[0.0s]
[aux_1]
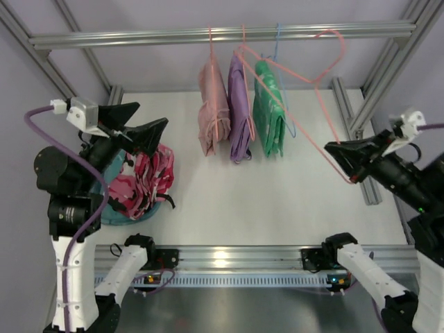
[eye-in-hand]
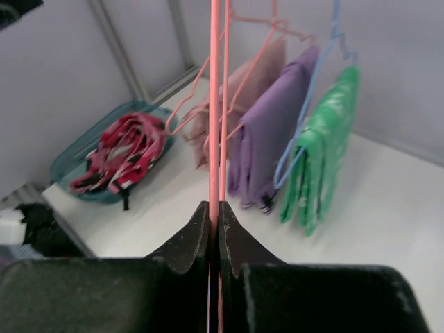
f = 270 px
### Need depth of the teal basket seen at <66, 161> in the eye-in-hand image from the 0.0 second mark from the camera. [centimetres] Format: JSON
{"result_cm": 86.5}

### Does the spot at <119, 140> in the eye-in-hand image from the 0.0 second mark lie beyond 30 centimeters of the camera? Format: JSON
{"result": true}

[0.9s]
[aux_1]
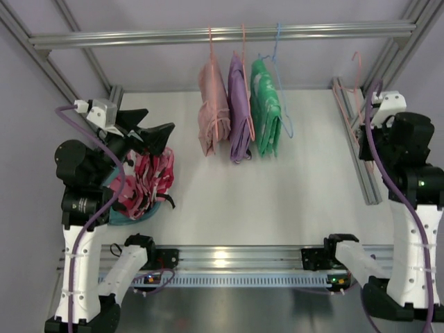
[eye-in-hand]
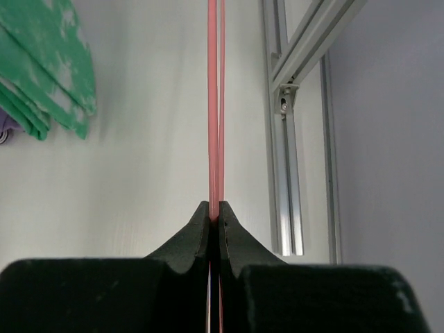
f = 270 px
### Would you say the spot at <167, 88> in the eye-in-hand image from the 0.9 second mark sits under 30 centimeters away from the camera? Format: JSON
{"result": false}

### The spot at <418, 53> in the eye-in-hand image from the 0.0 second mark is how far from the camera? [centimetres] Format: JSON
{"result_cm": 58.3}

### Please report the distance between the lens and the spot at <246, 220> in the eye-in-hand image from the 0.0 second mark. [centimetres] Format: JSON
{"result_cm": 65.5}

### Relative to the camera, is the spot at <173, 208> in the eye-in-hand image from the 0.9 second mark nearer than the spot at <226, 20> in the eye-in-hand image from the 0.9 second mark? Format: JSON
{"result": true}

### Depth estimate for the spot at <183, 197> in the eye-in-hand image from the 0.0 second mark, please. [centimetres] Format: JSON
{"result_cm": 72.3}

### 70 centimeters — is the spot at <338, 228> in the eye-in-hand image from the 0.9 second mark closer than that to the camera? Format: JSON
{"result": true}

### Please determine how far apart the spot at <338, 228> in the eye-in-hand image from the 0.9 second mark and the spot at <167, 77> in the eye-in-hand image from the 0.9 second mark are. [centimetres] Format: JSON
{"result_cm": 43.2}

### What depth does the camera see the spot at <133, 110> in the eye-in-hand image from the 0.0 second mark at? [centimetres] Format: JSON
{"result_cm": 95.2}

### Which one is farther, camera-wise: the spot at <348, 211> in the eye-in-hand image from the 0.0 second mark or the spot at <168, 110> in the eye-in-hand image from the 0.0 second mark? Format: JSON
{"result": "spot at <168, 110> in the eye-in-hand image from the 0.0 second mark"}

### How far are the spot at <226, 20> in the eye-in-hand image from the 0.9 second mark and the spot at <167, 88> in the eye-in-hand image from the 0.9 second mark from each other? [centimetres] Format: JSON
{"result_cm": 19.5}

